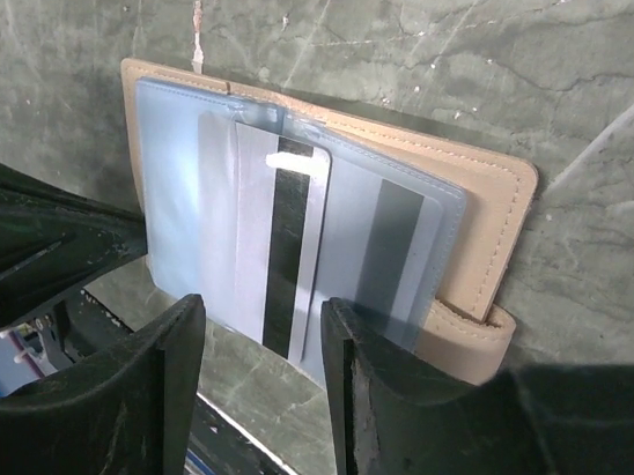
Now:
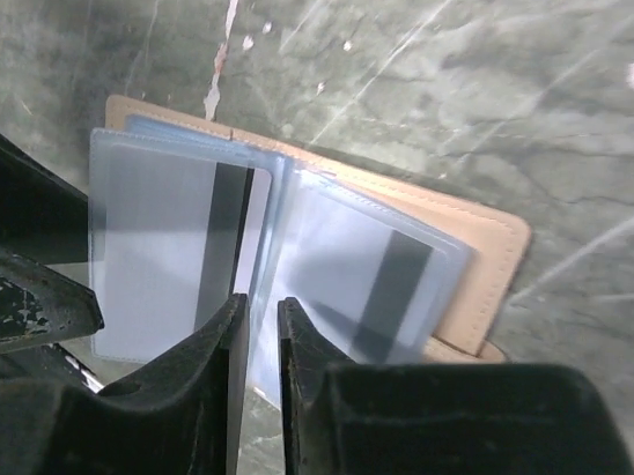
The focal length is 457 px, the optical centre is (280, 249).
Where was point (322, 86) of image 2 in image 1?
[286, 18]
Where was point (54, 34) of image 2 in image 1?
[75, 30]
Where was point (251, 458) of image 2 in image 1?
[289, 426]
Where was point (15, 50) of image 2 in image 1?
[51, 54]
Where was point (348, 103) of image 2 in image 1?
[313, 30]
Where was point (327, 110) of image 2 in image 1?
[295, 43]
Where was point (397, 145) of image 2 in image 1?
[365, 64]
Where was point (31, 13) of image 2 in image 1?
[56, 16]
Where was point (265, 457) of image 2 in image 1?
[301, 424]
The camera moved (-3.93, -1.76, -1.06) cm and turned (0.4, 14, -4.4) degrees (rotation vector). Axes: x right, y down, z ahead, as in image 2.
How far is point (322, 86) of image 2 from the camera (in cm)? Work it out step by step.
In image 1: (286, 18)
Lens distortion: small
Without the rotation = (286, 18) rotated by (-0.4, -14, 4.4) degrees = (191, 14)
Shift in x = 191 - 322 = -131 px
Pixels from centre = 191 - 280 = -89 px
Depth = (focal length * move right - pixels from centre * move ahead) / shift = (457 * (-3.93) - (-89) * (-1.06)) / (-131) = (-1796.01 - 94.34) / (-131) = -1890.35 / (-131) = 14.4 cm
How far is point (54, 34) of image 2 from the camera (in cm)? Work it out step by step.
In image 1: (75, 30)
Lens distortion: small
Without the rotation = (75, 30) rotated by (-0.4, -14, 4.4) degrees = (-56, -21)
Shift in x = -56 - 54 = -110 px
Pixels from centre = -56 - 280 = -336 px
Depth = (focal length * move right - pixels from centre * move ahead) / shift = (457 * (-3.93) - (-336) * (-1.06)) / (-110) = (-1796.01 - 356.16) / (-110) = -2152.17 / (-110) = 19.6 cm
